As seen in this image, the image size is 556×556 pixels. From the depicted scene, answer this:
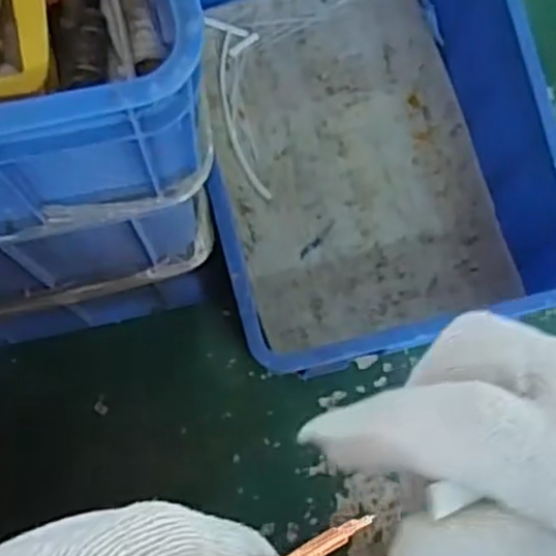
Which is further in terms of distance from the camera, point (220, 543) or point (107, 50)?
point (107, 50)

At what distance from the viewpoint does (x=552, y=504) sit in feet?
0.595

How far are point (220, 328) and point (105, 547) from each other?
93.8 cm

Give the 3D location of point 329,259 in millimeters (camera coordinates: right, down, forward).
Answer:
(76, -25, 1142)

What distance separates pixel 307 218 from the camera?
1.157m

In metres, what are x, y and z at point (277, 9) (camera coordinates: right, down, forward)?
(0.001, -0.412, 1.242)

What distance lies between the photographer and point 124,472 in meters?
1.091

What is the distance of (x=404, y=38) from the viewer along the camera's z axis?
124.0 centimetres

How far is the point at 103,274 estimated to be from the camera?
2.747 ft

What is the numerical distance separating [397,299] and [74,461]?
52.1cm

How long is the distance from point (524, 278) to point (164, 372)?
1.733 ft

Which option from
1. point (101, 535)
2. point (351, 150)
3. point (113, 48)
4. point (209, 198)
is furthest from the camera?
point (351, 150)

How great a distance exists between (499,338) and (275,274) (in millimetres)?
923

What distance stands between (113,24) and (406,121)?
2.173 ft

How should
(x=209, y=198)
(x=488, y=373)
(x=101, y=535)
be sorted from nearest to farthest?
(x=101, y=535), (x=488, y=373), (x=209, y=198)

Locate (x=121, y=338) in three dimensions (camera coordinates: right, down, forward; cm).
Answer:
(-22.2, 8.8, 109.9)

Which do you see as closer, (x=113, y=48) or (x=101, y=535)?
(x=101, y=535)

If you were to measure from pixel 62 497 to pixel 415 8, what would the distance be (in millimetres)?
917

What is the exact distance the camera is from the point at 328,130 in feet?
3.890

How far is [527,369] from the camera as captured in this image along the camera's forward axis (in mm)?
199

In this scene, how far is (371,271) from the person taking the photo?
1.139 meters

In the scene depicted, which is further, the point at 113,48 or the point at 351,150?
the point at 351,150

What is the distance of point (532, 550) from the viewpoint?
0.195 meters
